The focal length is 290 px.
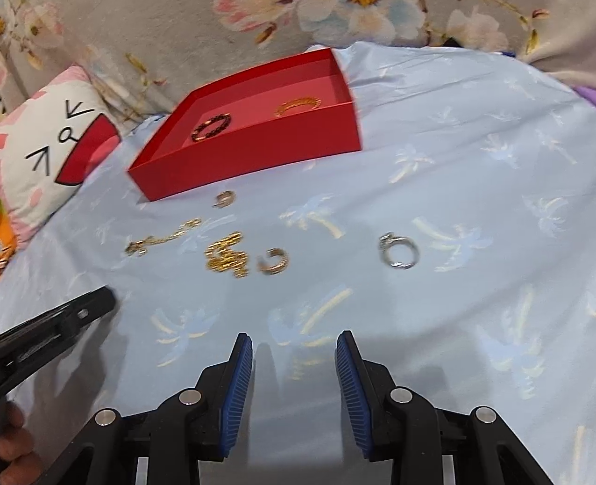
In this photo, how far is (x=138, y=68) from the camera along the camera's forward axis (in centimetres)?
49.2

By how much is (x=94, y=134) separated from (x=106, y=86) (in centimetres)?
17.0

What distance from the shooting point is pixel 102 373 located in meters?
0.149

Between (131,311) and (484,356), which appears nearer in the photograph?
(484,356)

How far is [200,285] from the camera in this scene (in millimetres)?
183

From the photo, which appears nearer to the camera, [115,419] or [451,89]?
[115,419]

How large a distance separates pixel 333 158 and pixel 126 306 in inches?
8.33

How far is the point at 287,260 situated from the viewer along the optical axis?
6.99 inches

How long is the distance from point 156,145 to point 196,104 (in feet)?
0.516

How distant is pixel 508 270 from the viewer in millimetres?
128

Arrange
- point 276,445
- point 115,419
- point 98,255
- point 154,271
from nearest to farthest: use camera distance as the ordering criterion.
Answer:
1. point 115,419
2. point 276,445
3. point 154,271
4. point 98,255

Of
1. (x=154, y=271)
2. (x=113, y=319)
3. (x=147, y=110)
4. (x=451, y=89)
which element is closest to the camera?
(x=113, y=319)

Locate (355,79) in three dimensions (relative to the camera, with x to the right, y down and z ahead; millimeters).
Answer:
(84, -241, 371)

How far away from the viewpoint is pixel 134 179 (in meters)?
0.275

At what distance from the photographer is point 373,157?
0.772 ft

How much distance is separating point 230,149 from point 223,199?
0.047 m

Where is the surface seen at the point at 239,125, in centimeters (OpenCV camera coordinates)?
(-7.7, -16.0, 36.4)

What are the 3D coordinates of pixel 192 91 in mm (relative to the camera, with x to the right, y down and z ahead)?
(-175, -259, 421)

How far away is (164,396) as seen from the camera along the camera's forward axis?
0.424 feet

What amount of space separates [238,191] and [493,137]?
24.4cm

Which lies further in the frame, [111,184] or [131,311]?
[111,184]

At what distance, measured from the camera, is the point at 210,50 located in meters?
0.476

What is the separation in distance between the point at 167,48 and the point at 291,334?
61.8 centimetres
